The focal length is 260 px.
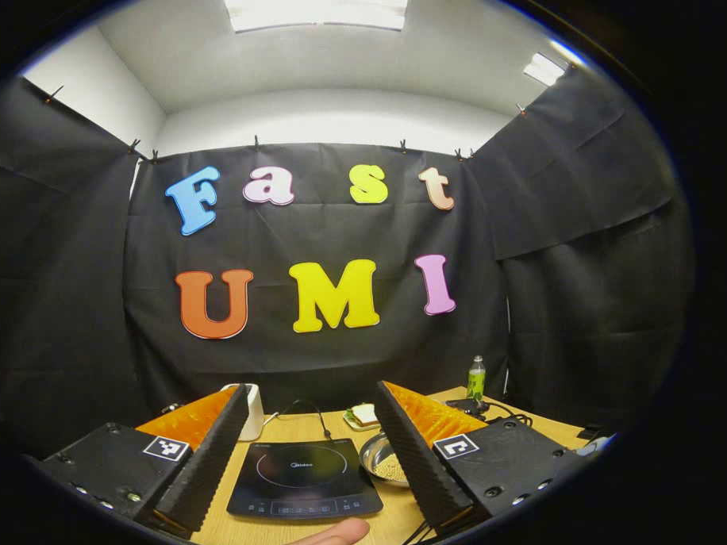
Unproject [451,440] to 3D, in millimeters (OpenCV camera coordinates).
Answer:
(39, 73, 75)

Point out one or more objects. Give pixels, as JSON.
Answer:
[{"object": "pot", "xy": [386, 461]}, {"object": "cooktop", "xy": [302, 479]}]

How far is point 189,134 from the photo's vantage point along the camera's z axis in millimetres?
1477

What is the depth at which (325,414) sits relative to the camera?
767 millimetres

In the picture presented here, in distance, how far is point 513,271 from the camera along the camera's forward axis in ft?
3.513

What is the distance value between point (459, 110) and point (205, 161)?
2.510 meters

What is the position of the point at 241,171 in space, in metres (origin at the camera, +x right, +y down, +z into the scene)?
(-0.530, -0.528, 0.968)

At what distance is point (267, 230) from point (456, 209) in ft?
3.034

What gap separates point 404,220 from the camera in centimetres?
111.9

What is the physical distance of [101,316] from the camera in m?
0.510

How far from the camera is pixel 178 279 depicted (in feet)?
2.549

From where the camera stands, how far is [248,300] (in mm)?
856

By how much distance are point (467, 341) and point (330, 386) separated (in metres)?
0.621

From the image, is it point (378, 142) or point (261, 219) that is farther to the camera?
point (378, 142)

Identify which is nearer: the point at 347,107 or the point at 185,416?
the point at 185,416

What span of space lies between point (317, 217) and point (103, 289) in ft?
3.037

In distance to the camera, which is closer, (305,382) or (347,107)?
(305,382)

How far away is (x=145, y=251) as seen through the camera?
2.425 ft
